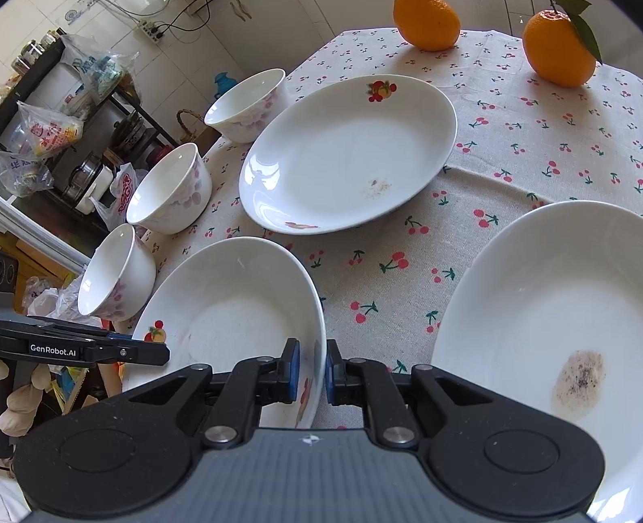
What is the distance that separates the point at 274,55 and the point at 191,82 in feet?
1.75

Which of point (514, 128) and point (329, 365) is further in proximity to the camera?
point (514, 128)

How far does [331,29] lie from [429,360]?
1375 mm

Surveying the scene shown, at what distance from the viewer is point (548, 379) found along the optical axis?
11.0 centimetres

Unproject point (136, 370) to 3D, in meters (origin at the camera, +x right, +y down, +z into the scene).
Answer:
(-0.139, 0.081, 0.185)

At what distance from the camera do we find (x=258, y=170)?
0.854ft

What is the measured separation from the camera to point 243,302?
0.19 metres

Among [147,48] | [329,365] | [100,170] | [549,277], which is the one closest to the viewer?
[329,365]

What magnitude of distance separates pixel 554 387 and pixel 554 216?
0.09 meters

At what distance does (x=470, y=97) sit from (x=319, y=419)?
294mm

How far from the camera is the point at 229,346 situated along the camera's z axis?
18.3cm

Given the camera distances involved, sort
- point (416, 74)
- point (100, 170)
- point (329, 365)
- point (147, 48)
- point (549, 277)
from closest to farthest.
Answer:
point (329, 365) < point (549, 277) < point (416, 74) < point (100, 170) < point (147, 48)

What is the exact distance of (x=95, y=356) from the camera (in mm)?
151

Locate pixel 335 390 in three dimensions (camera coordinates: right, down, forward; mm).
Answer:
(4, 40, 89)

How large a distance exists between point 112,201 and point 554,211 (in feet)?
4.85

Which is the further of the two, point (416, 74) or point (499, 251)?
point (416, 74)

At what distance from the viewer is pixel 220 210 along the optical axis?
30.0 centimetres

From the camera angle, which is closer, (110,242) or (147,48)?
(110,242)

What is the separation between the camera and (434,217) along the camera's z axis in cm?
18.9

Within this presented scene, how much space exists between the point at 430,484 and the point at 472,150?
0.745 ft

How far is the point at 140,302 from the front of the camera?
262mm

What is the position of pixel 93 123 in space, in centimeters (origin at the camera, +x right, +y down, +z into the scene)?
(-122.2, -77.8, 116.1)

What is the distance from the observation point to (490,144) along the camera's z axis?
0.20 metres
